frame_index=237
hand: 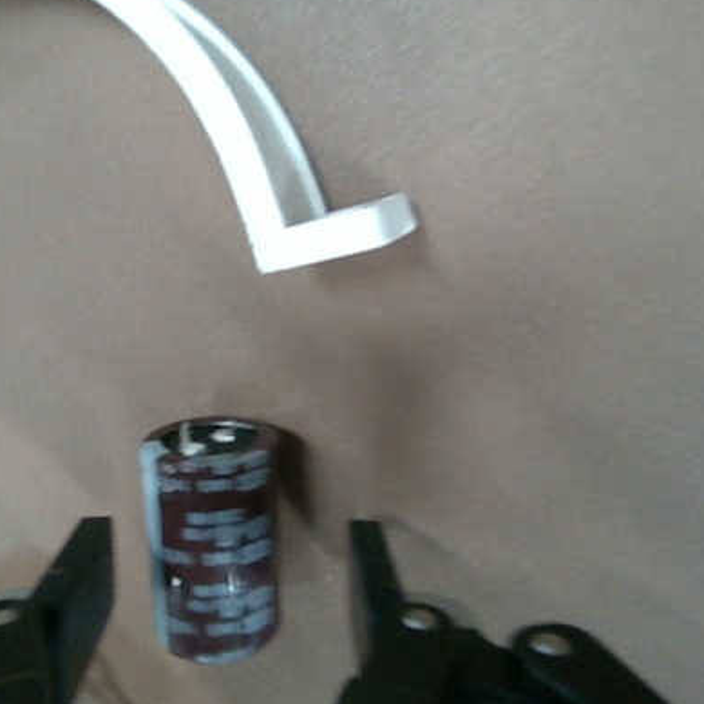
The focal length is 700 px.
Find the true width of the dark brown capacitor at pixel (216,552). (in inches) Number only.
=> 1.1
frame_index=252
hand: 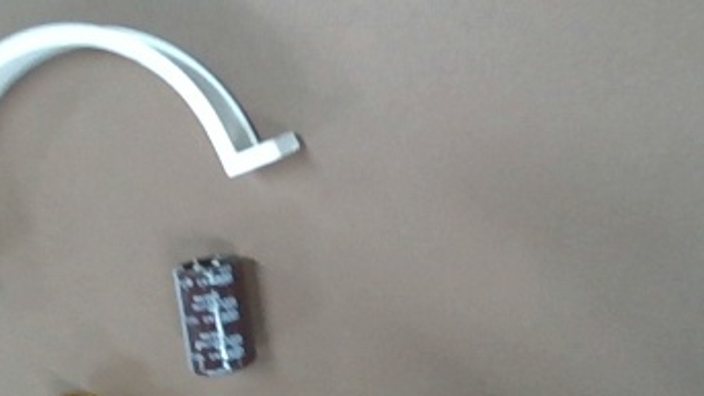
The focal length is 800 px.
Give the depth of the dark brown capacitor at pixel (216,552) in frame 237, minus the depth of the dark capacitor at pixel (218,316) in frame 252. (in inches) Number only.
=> -7.4
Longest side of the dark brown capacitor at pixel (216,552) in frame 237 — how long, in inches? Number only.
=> 2.0
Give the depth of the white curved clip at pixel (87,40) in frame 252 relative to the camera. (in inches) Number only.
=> 13.4
